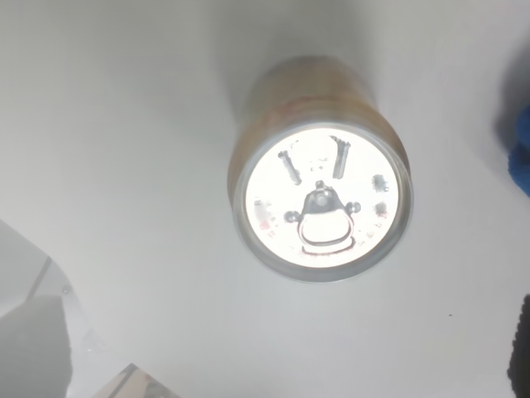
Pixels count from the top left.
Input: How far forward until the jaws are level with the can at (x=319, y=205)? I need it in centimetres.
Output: 6.8cm
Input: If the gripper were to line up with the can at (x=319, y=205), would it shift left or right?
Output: right
